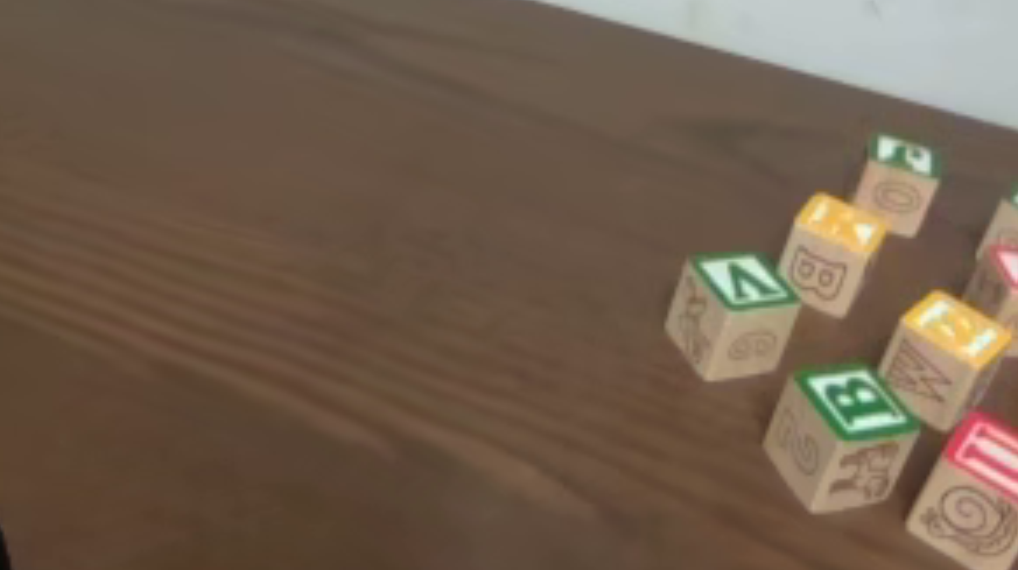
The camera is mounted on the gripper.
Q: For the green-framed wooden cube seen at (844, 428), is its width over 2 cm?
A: yes
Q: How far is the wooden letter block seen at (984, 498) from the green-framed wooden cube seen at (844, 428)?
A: ~4.2 cm
